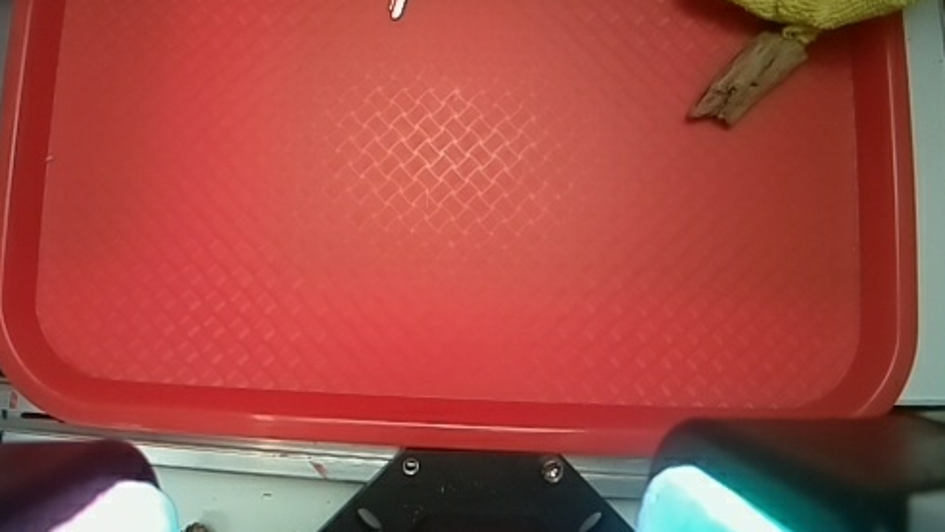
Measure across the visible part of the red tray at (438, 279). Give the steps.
True size ≈ 40.9 cm
Edges: (5, 101), (909, 133)
Apparent size = sqrt((909 - 5)^2 + (133 - 101)^2) = 905 px
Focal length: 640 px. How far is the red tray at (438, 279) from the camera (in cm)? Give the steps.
Distance = focal length * true size / apparent size = 640 * 40.9 / 905 = 28.9 cm
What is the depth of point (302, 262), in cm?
28.2
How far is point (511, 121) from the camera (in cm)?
28.5
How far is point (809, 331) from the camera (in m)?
0.272
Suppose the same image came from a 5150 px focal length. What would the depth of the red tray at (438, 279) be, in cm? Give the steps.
Distance = focal length * true size / apparent size = 5150 * 40.9 / 905 = 232.7 cm
